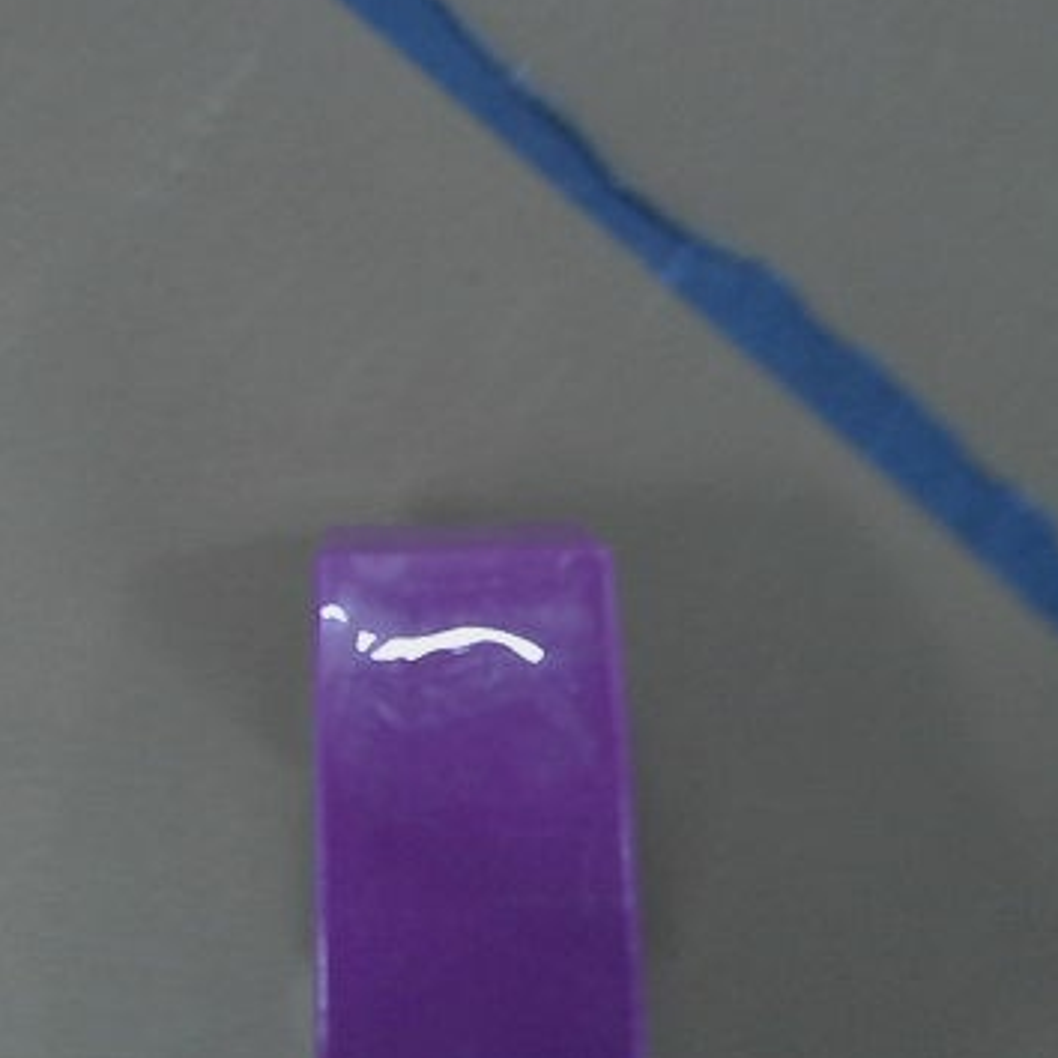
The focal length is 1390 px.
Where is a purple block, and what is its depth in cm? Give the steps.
Position in the image: (476, 1011)
Edges: (321, 836), (632, 836)
Size in the image = 632 - 321 = 311 px
Actual size ≈ 3.0 cm
Distance from the camera = focal length * actual size / size in the image = 1390 * 3.0 / 311 = 13.4 cm
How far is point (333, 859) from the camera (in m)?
0.135
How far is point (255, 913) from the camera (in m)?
0.187
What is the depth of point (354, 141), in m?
0.183
